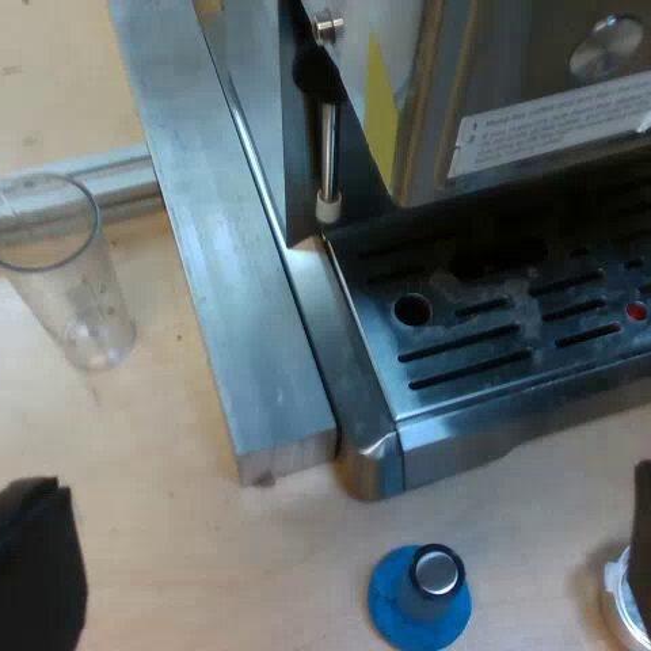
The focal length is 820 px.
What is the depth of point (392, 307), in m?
0.420
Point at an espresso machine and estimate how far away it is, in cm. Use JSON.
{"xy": [529, 339], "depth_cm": 41.5}
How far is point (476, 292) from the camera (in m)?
0.427
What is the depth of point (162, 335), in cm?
47.2
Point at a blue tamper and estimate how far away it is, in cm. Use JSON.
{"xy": [421, 597], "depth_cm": 35.3}
